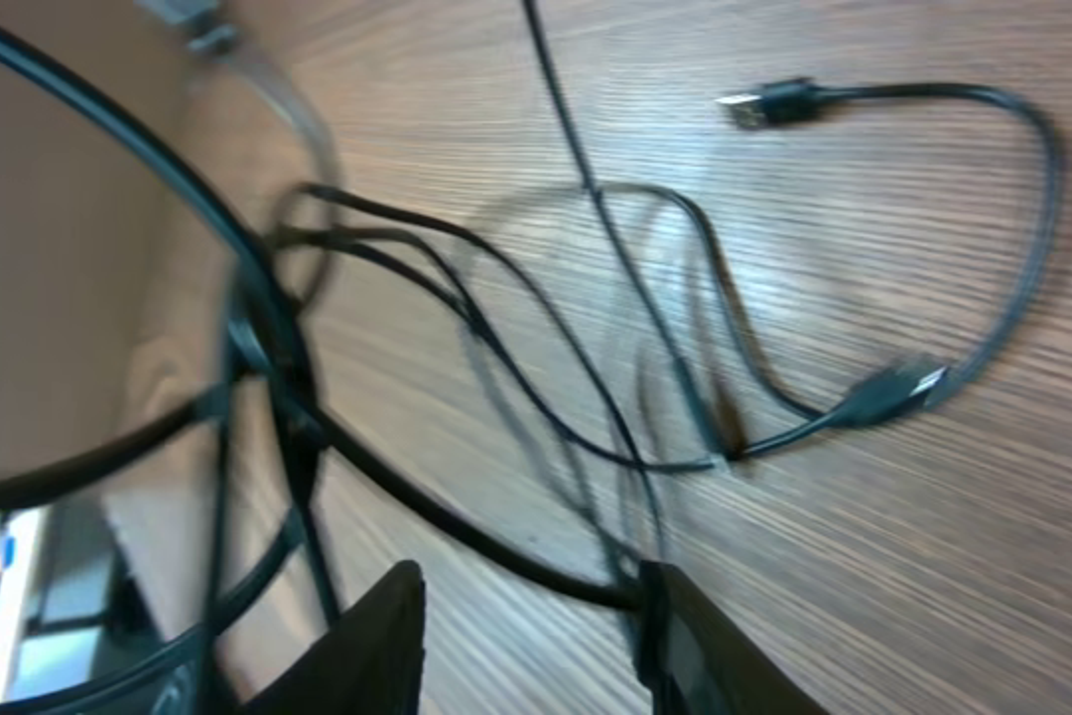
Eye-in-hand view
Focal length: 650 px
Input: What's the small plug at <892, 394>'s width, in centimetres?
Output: 1.4 cm
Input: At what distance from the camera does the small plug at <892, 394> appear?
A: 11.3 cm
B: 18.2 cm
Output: B
